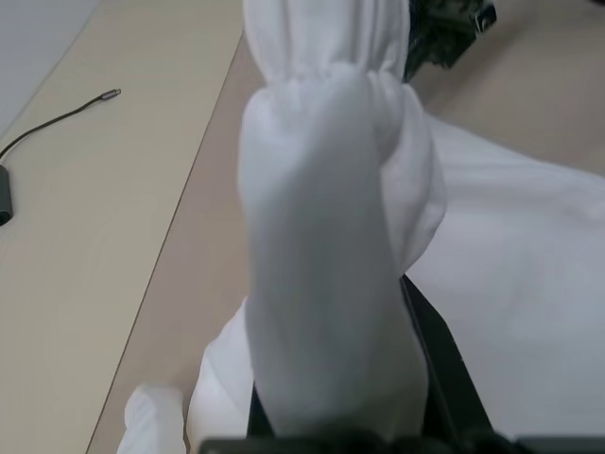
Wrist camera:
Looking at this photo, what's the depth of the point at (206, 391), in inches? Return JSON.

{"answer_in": 8.0}

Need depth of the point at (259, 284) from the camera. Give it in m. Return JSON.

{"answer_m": 0.062}

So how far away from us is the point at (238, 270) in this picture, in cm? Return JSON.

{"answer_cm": 28.1}

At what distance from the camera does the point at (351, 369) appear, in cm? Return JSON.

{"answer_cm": 6.2}

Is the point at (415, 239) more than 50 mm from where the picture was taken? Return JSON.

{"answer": true}

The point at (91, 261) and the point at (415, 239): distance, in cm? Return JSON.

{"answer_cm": 35.8}

